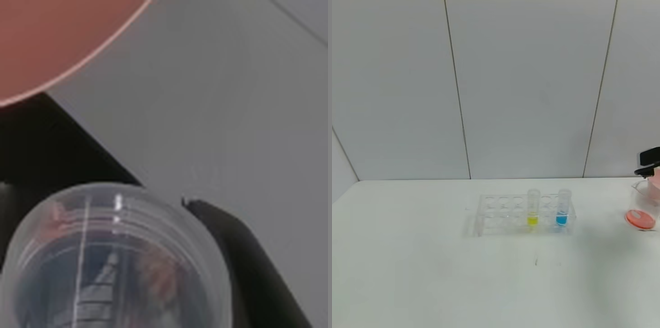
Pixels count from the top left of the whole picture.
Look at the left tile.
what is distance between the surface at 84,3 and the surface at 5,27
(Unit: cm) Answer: 3 centimetres
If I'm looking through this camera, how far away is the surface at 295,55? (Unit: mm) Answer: Approximately 449 millimetres.
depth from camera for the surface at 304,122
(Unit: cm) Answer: 48 centimetres or so.
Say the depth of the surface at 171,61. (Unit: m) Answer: Looks like 0.55 metres.
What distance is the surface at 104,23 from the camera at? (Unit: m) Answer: The depth is 0.29 metres.
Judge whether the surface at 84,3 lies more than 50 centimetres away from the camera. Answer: no
